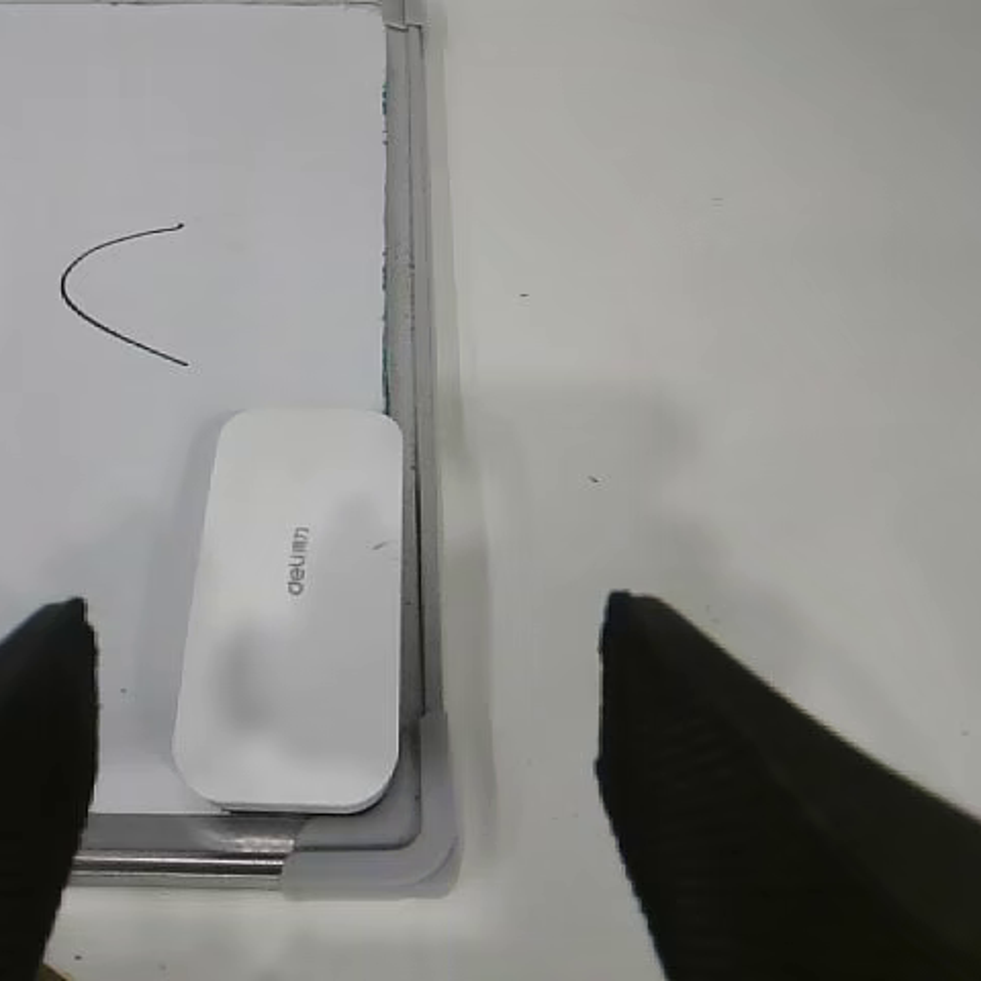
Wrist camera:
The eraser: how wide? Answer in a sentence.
The span of the eraser from edge to edge is 6.1 cm.

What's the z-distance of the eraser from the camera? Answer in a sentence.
From the lens, the eraser is about 29.3 cm away.

